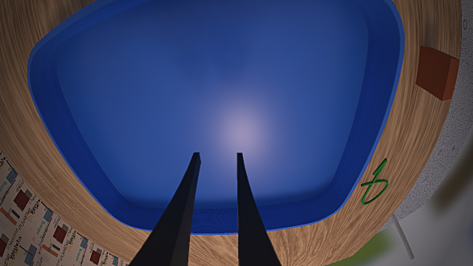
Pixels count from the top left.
(1) The tray at (x=219, y=103) closer than 3 centimeters to the fingertips?
A) Yes
B) No
Solution: B
(2) Do we move right or left to line up with the block at (x=425, y=77)?
A) right
B) left
Solution: A
(3) If the end effector travels 8 centimeters straight along where it's pointed, does it stop short of the block at (x=425, y=77)?
A) Yes
B) No
Solution: B
(4) The surface at (x=386, y=151) sideways from the fingers: how far?
A) 22.5 centimeters to the left
B) 22.5 centimeters to the right
Solution: B
(5) How far do the arm's fingertips sit from the surface at (x=102, y=115)?
A) 32.5 centimeters
B) 20.6 centimeters
C) 13.0 centimeters
D) 8.3 centimeters
Solution: C
(6) Would the gripper still be short of the surface at (x=77, y=209) after advancing 3 centimeters in the direction it points?
A) Yes
B) No
Solution: A
